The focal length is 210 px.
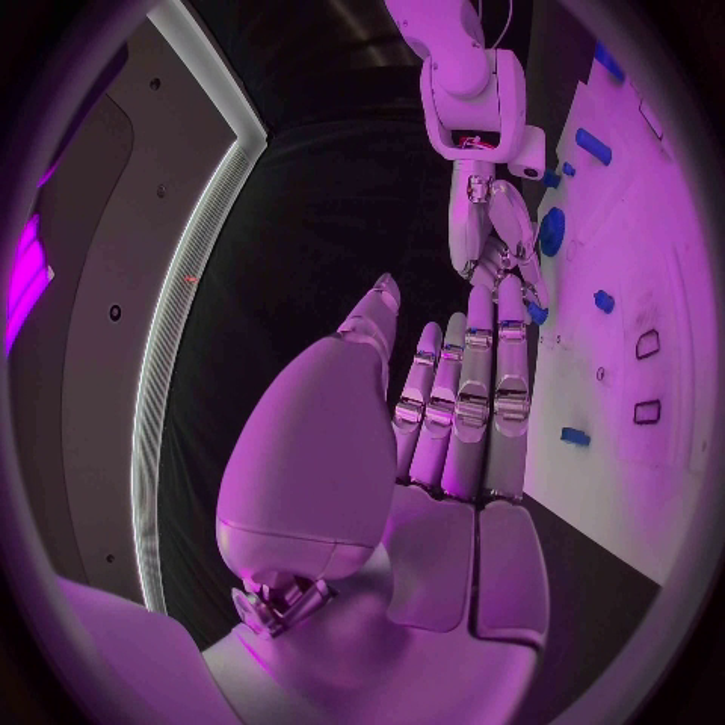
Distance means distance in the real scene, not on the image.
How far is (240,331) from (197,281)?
0.70 meters

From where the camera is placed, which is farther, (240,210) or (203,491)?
(240,210)

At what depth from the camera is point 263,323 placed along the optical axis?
0.83 m

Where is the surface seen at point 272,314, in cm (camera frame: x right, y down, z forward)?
(-39.6, -16.2, 81.8)

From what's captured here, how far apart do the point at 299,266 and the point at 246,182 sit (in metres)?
1.01

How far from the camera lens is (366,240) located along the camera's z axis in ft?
2.39

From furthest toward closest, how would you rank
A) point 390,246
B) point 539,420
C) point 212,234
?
point 212,234 > point 390,246 > point 539,420

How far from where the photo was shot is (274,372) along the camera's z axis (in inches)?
30.28

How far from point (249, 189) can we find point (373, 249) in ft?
3.63

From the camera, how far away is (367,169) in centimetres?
78.2

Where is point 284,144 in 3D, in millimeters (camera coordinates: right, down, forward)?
(-565, -1222, 1063)

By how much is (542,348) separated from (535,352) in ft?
0.05

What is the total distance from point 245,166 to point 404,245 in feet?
4.58

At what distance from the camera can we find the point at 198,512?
81.1 cm

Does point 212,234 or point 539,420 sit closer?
point 539,420

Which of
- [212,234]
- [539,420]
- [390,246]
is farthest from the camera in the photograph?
[212,234]

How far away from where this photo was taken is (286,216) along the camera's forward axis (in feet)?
2.94

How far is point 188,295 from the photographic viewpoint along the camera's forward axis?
1.06 metres

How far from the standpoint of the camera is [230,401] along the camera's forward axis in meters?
0.83

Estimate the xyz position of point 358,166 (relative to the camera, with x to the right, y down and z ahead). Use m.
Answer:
(-0.033, -0.734, 0.801)

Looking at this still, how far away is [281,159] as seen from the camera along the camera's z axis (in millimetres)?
1032

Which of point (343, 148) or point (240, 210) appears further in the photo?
point (240, 210)

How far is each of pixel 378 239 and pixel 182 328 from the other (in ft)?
4.45
